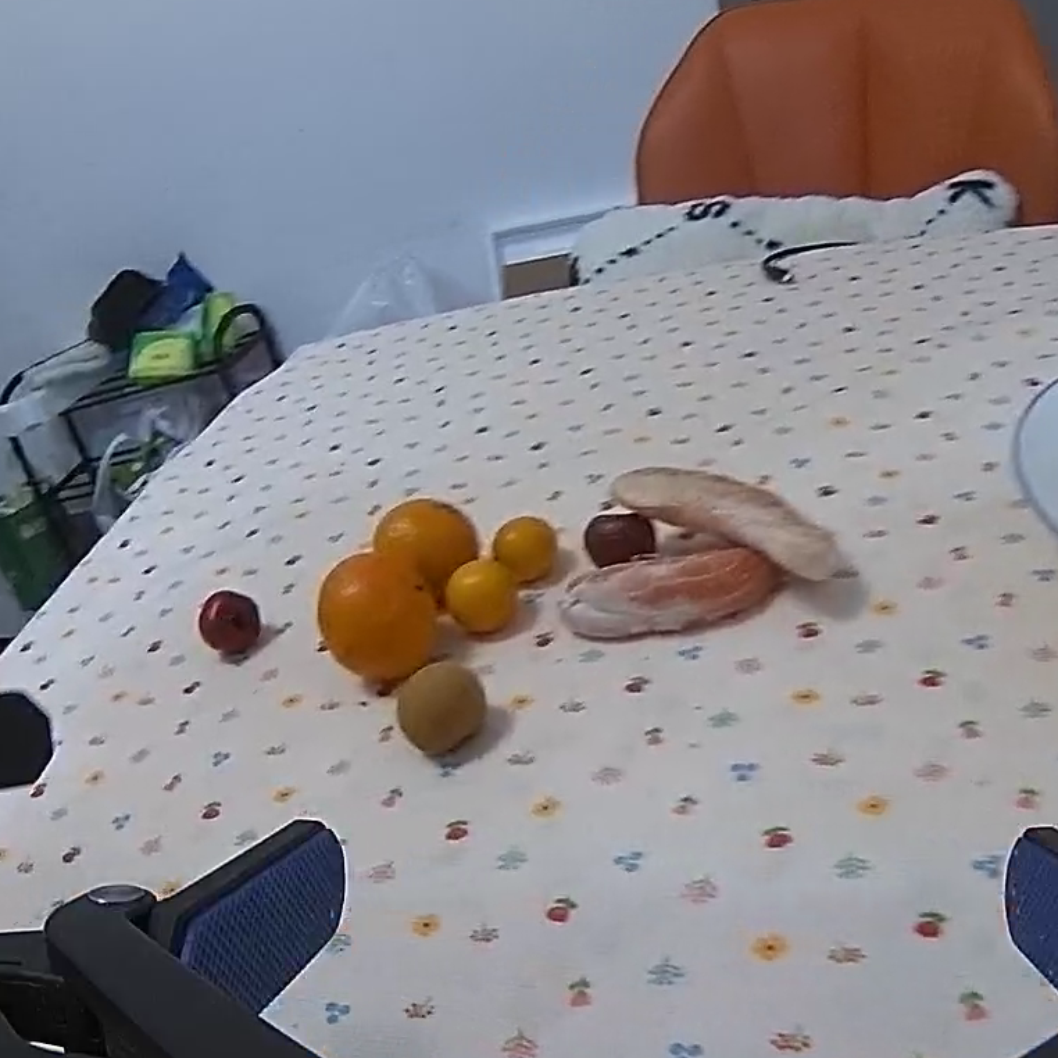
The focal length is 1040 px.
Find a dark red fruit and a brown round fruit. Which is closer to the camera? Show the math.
Dark red fruit: at (227, 617), depth ≈ 36.7 cm
Brown round fruit: at (443, 706), depth ≈ 29.8 cm
Depths: 29.8 < 36.7
Closer: brown round fruit
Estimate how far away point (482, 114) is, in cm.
173.3
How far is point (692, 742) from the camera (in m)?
0.291
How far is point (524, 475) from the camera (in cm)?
45.2
